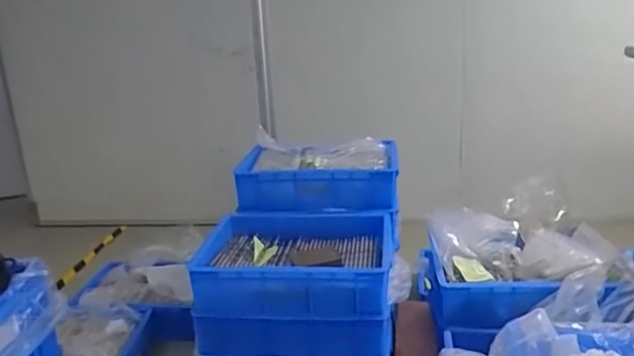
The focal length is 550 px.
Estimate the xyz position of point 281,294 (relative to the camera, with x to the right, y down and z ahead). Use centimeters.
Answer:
(-7.3, 23.8, 111.4)

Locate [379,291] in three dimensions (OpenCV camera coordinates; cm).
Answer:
(12.1, 22.0, 106.6)

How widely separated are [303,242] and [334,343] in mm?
246

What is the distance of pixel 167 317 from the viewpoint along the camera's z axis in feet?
5.336

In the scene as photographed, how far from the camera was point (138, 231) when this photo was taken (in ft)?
8.656

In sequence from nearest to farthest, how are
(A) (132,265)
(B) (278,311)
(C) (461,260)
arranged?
(B) (278,311), (C) (461,260), (A) (132,265)

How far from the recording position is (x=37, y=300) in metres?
1.148

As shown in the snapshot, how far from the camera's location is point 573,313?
3.510 feet

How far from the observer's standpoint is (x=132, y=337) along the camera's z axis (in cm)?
150.9

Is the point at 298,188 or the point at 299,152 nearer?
the point at 298,188

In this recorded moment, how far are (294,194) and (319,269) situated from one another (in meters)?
0.320

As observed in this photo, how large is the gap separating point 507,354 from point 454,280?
0.395 m

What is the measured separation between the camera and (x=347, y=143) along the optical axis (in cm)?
149.4

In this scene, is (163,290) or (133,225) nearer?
(163,290)

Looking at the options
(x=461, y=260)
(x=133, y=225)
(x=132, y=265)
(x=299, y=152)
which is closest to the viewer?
(x=461, y=260)

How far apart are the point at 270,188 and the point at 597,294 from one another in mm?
765

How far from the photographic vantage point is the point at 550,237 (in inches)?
48.79

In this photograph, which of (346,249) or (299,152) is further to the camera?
(299,152)

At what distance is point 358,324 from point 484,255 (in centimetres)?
33.7

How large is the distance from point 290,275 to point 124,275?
0.885 m

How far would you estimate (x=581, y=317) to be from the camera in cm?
106.7

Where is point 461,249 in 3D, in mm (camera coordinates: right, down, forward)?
(334, 164, 1264)

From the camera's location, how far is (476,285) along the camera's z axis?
1.177 meters
